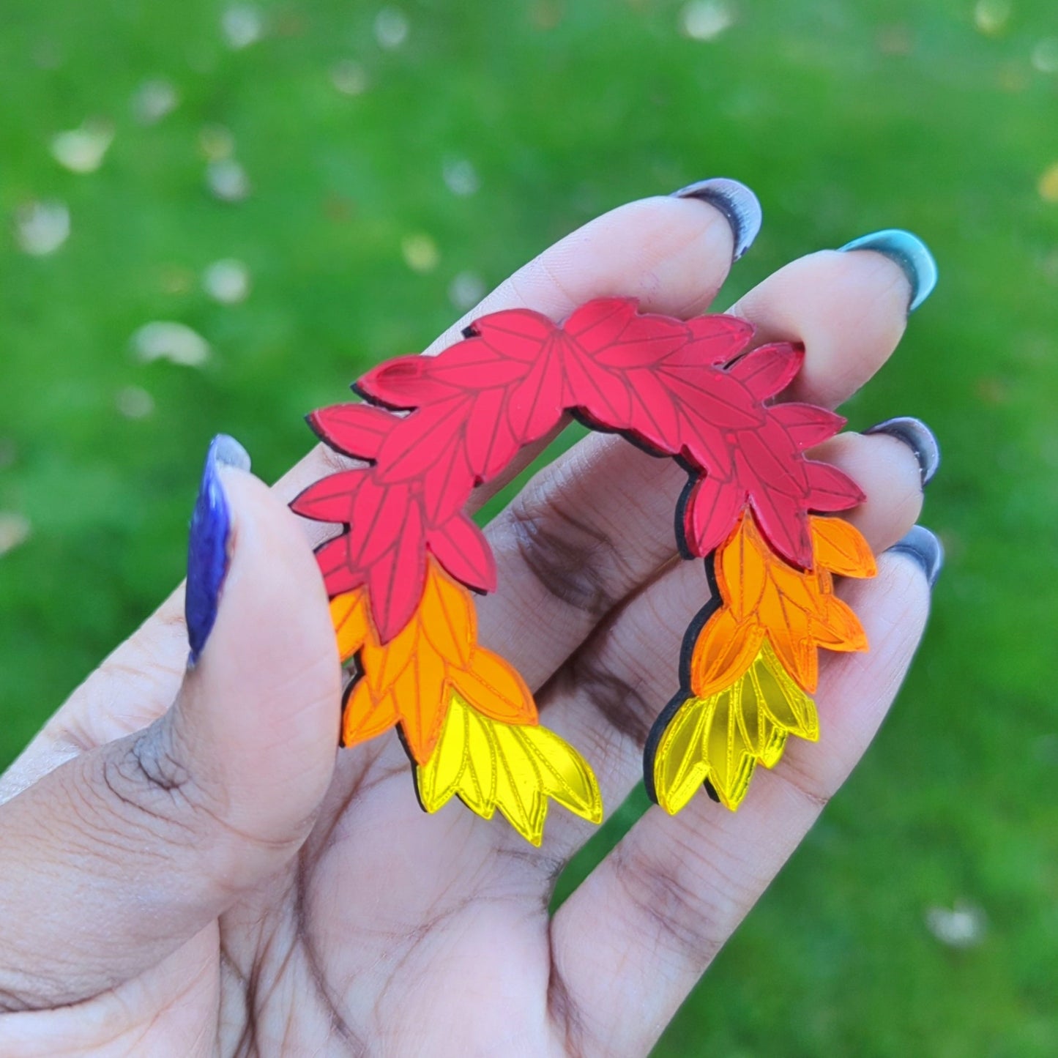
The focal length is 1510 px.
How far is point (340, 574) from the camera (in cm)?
13.1
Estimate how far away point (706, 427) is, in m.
0.142
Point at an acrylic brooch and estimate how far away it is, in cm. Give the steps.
Location: (452, 556)
Opposite edges: (329, 586), (862, 497)
Size in the image = sqrt((862 - 329)**2 + (586 - 497)**2) = 540 px
Physical size ~ 5.0 cm
Depth = focal length * physical size / size in the image = 1510 * 5.0 / 540 = 14.0 cm
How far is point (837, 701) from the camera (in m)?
0.153
